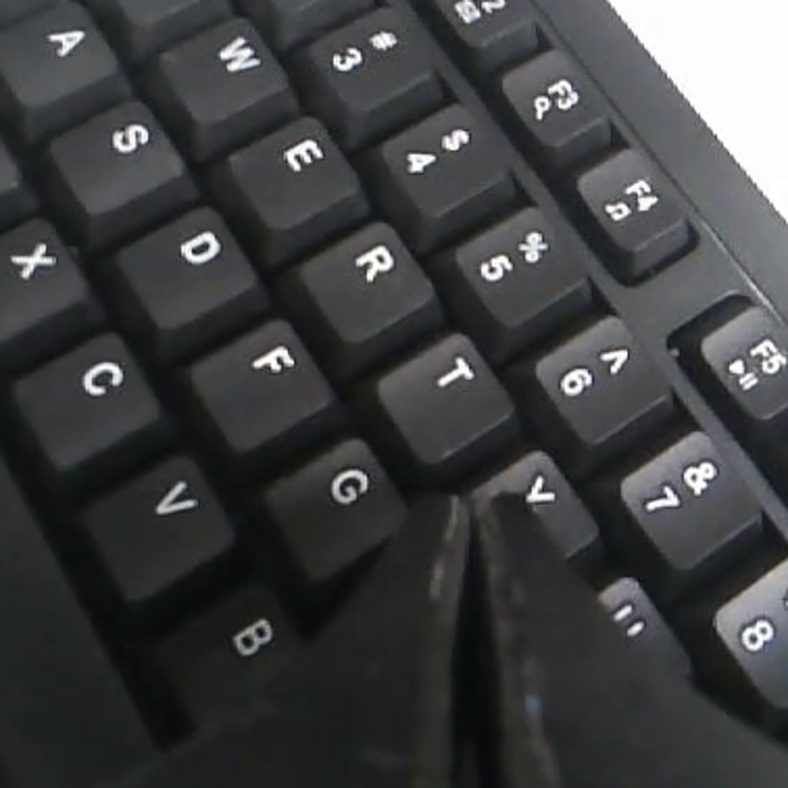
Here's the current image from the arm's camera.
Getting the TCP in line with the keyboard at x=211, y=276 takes 34mm left and 33mm up.
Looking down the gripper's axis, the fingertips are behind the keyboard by 30mm.
